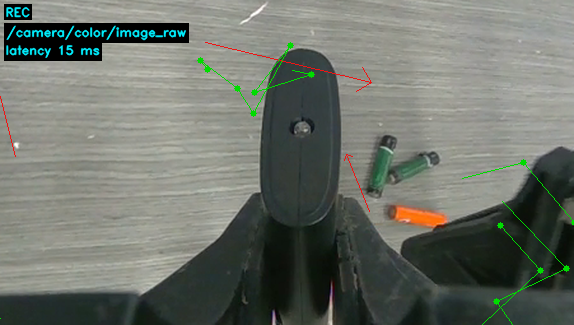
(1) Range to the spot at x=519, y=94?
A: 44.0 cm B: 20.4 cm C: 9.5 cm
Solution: A
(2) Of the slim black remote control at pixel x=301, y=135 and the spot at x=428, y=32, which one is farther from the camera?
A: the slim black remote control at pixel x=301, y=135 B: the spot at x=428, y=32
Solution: B
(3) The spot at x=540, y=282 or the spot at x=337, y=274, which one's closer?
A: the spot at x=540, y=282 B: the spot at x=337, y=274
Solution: B
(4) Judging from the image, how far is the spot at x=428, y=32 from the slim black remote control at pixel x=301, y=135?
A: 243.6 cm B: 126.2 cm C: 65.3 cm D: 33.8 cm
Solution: D
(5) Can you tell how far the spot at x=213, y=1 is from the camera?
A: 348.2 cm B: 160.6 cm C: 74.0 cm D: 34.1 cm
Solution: D
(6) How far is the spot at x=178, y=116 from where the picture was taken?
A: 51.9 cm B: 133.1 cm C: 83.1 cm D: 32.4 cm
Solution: D
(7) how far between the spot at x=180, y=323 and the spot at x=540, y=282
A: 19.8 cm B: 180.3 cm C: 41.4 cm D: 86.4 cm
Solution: A
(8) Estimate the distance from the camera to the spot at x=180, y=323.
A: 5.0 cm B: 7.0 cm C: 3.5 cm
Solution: B
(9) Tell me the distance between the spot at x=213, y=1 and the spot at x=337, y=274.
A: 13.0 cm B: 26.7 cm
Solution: B
